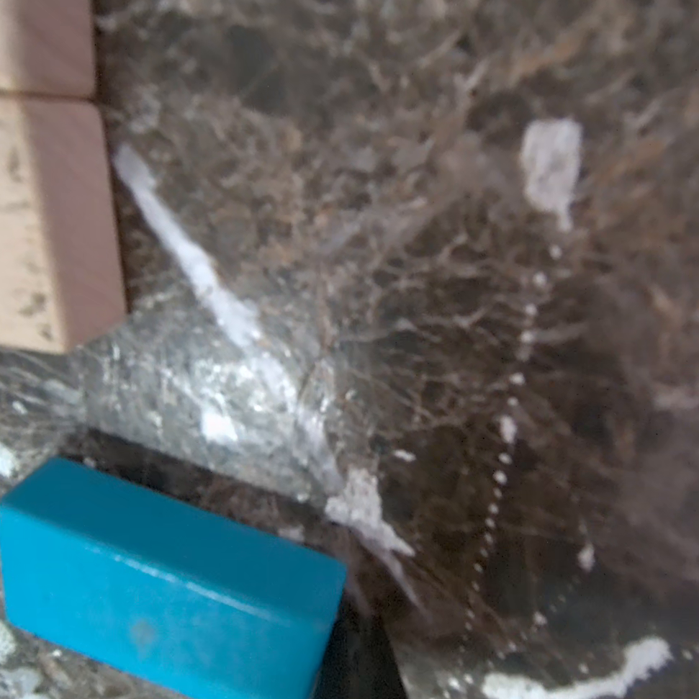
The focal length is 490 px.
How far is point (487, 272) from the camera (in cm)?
6.6
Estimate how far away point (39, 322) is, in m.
0.07
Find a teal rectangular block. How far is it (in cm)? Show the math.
Position in the image: (174, 593)
Opposite edges: (127, 671), (190, 505)
Size in the image = sqrt((190 - 127)^2 + (671 - 505)^2) = 178 px
Actual size: about 3.2 cm
Distance from the camera = focal length * actual size / size in the image = 490 * 3.2 / 178 = 8.8 cm
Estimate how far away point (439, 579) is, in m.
0.09
